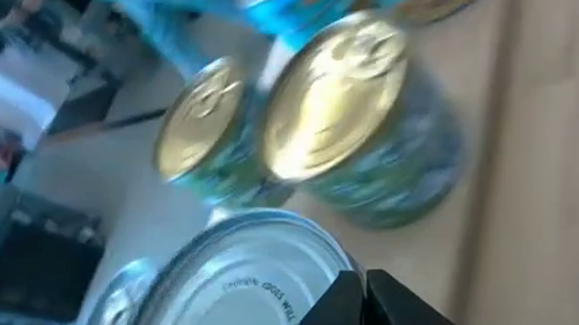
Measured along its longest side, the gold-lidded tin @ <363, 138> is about 4.0 in.
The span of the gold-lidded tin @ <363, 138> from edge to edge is 2.7 in.
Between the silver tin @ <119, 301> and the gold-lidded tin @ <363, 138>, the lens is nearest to the gold-lidded tin.
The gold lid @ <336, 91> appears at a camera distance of 7.5 in.
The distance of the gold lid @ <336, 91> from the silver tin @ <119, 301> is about 6.5 in.
